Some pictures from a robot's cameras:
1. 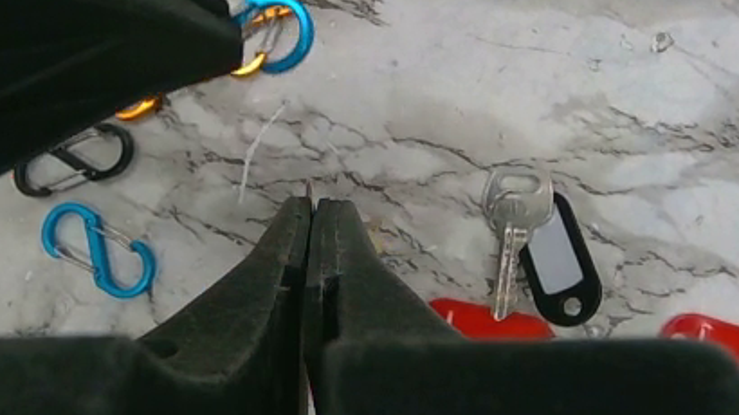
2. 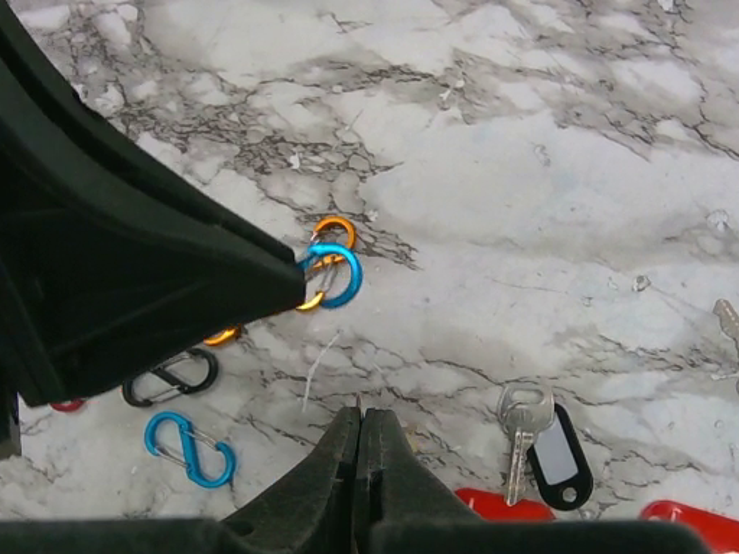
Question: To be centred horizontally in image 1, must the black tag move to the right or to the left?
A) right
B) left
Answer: B) left

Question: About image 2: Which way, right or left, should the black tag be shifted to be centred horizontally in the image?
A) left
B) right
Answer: A) left

